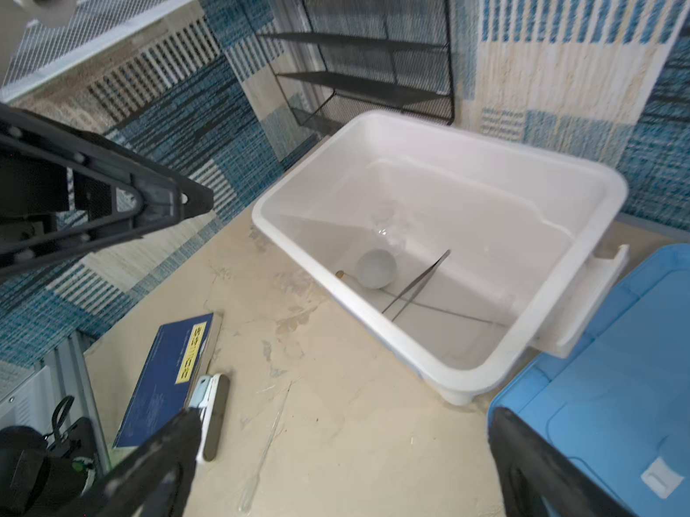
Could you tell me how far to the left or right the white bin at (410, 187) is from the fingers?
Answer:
Around 10.3 centimeters right.
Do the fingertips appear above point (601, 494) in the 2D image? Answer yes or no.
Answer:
Yes.
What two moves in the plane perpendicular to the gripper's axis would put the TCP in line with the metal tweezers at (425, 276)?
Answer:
Shift 12.3 centimeters right and 13.4 centimeters down.
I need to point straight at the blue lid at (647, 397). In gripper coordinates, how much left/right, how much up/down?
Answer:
Go 30.1 centimeters right and 15.9 centimeters down.
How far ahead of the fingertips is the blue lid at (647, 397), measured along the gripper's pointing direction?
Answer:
Approx. 13.9 centimeters.
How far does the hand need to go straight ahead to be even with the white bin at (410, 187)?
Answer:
38.7 centimeters.
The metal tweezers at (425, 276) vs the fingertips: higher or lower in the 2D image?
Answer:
The metal tweezers at (425, 276) is higher in the 2D image.
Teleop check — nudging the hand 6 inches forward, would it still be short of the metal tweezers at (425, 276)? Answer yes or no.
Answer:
Yes.
